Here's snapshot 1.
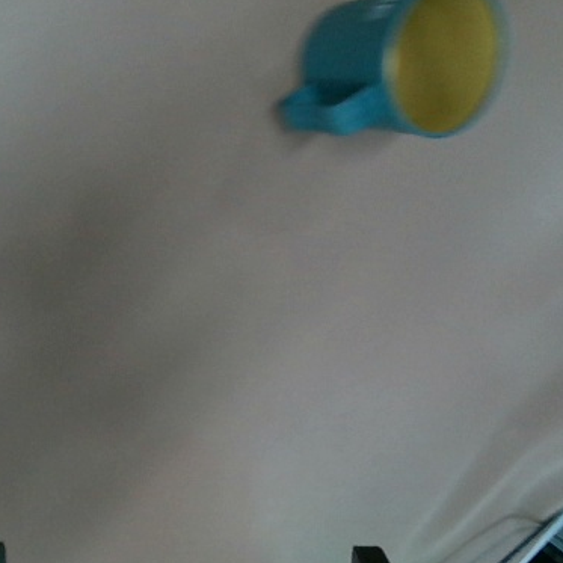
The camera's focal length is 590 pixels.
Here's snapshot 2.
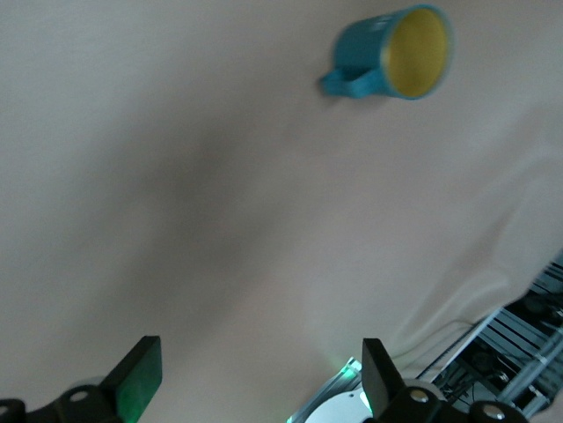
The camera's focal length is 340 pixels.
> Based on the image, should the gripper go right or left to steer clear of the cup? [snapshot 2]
Left
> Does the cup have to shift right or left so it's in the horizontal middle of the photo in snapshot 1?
Left
